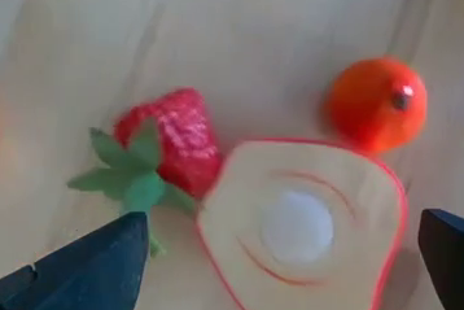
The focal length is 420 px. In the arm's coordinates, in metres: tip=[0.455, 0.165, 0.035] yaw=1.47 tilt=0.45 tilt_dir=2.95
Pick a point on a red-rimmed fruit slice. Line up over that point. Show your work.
Red-rimmed fruit slice: at (302, 215)
Going straight down, the gripper lands at: (289, 222)
Error right in the picture ≈ 0.004 m
Error up in the picture ≈ 0.002 m
Picture right, in the arm's axes = (cos(yaw), sin(yaw)) = (cos(1.47), sin(1.47)) = (0.101, 0.995)
Picture up, in the arm's axes = (-sin(yaw), cos(yaw)) = (-0.995, 0.101)
Move = error right × picture right + error up × picture up = 0.004 × (0.101, 0.995) + 0.002 × (-0.995, 0.101) = (-0.002, 0.004) m
New position = tip + move = (0.455, 0.165) + (-0.002, 0.004) = (0.453, 0.169) m
Distance to move = √((-0.002)² + 0.004²) = 0.004 m
Lined up before moving (within 0.02 m)? 0.004 < 0.02, so yes
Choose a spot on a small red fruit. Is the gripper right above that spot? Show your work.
Small red fruit: at (377, 100)
Going straight down, the gripper lands at: (289, 222)
Error right in the picture ≈ 0.027 m
Error up in the picture ≈ 0.036 m
Picture right, in the arm's axes = (cos(yaw), sin(yaw)) = (cos(1.47), sin(1.47)) = (0.101, 0.995)
Picture up, in the arm's axes = (-sin(yaw), cos(yaw)) = (-0.995, 0.101)
Move = error right × picture right + error up × picture up = 0.027 × (0.101, 0.995) + 0.036 × (-0.995, 0.101) = (-0.033, 0.031) m
New position = tip + move = (0.455, 0.165) + (-0.033, 0.031) = (0.422, 0.196) m
Distance to move = √((-0.033)² + 0.031²) = 0.045 m
Lined up (within 0.02 m)? 0.045 ≥ 0.02, so no
